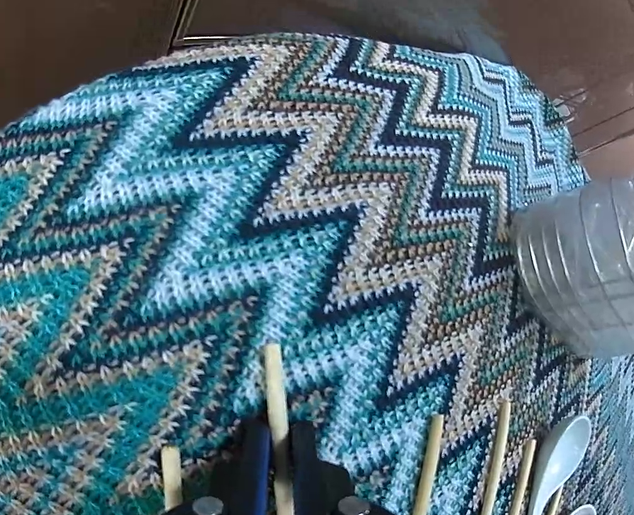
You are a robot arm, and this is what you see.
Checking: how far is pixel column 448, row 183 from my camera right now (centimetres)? 20.1 cm
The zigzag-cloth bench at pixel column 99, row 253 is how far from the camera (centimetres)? 10.4 cm
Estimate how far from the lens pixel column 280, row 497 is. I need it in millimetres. 106 mm
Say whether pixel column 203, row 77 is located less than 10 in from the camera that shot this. yes
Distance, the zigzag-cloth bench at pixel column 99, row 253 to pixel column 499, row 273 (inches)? 7.8 in
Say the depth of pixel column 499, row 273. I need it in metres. 0.204 m
